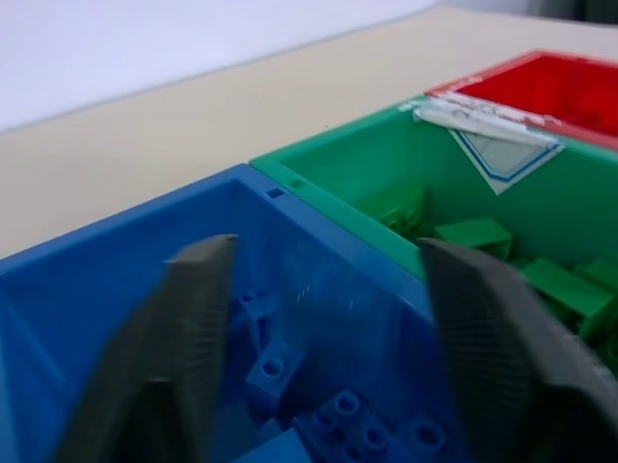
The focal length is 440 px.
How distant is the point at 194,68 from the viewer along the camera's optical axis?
1.916 feet

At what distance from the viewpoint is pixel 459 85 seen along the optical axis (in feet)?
0.913

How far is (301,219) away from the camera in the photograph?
0.547ft

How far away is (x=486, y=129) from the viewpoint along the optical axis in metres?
0.232

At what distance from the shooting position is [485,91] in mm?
294

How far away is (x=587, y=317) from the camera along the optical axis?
182 mm

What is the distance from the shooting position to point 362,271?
0.139 meters

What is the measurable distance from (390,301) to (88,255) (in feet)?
0.369

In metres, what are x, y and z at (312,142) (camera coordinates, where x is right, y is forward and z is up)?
(0.002, 0.218, 0.045)

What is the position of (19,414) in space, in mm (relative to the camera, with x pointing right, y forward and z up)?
(-74, 109, -47)

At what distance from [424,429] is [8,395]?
0.120 meters

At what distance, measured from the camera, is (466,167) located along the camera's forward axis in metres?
0.247

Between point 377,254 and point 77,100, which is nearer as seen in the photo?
point 377,254

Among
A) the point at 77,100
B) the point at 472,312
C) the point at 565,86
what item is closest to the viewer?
the point at 472,312

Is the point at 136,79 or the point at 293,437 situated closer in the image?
the point at 293,437

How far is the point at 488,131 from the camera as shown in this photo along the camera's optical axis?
232 millimetres

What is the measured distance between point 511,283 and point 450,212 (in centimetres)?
19.8

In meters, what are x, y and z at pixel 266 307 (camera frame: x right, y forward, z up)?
(-0.020, 0.201, -0.035)

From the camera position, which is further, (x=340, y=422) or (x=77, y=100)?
(x=77, y=100)

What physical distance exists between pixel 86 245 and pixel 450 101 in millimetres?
209

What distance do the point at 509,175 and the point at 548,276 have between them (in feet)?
0.185

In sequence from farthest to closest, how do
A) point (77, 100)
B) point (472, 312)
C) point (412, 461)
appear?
point (77, 100), point (412, 461), point (472, 312)

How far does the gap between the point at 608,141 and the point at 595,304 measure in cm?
7.8
